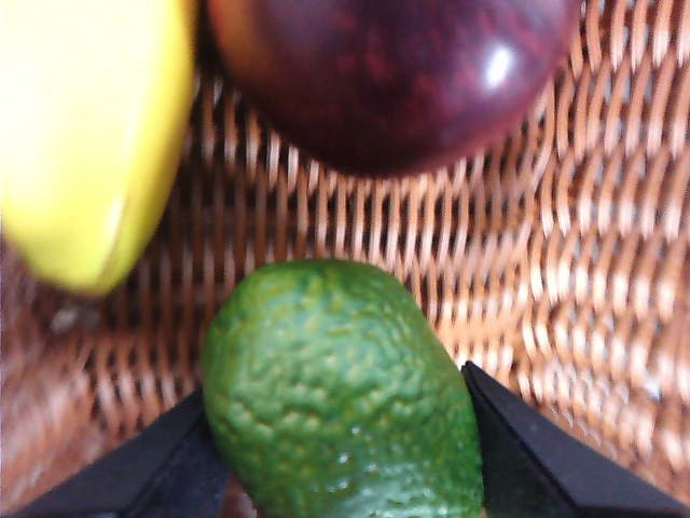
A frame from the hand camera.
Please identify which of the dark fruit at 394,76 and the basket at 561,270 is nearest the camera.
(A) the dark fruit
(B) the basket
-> A
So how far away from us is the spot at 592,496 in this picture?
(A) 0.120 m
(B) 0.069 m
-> B
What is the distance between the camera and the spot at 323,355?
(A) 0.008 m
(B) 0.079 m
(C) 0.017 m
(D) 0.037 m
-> B
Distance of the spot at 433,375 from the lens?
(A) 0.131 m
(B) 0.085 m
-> B
